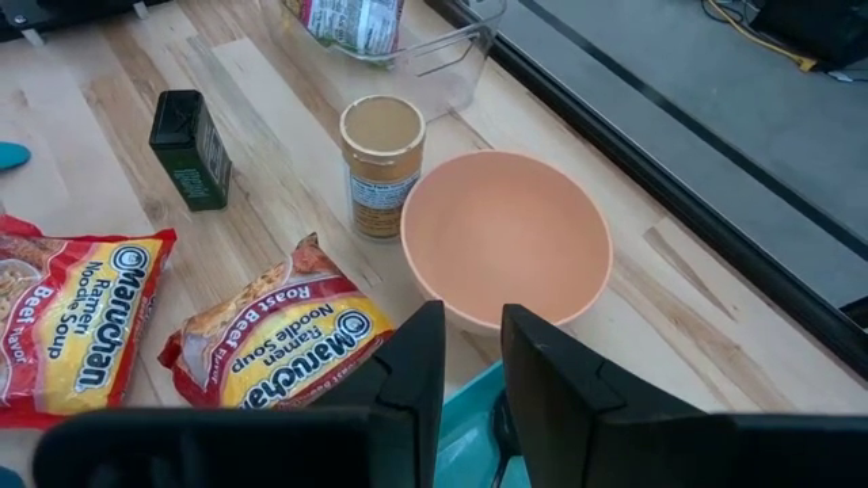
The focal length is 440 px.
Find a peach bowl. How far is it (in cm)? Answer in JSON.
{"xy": [505, 231], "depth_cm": 37.2}
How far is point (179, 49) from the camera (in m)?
0.483
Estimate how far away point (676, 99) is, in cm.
194.1
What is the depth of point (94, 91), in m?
0.437
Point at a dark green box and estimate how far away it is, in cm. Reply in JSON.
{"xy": [185, 141], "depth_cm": 31.1}
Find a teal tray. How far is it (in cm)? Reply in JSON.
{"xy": [468, 456], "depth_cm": 29.1}
